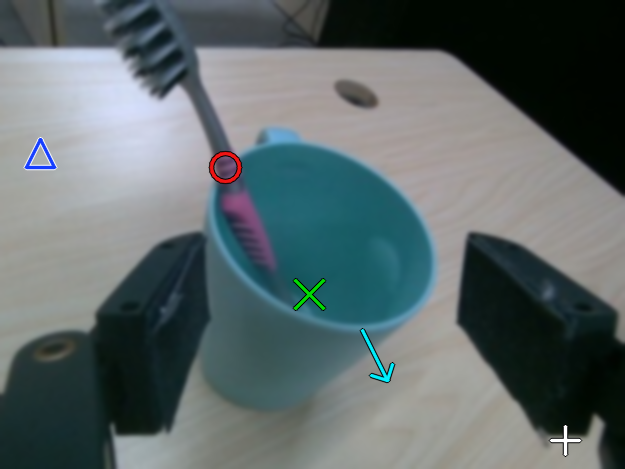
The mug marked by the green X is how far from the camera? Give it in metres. 0.238
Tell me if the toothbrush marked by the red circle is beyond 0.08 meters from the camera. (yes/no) yes
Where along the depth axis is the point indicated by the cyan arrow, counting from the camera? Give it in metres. 0.238
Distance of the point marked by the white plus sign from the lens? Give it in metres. 0.254
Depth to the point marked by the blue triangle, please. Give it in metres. 0.253
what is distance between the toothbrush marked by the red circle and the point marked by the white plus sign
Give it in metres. 0.255
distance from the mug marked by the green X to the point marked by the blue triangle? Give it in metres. 0.187
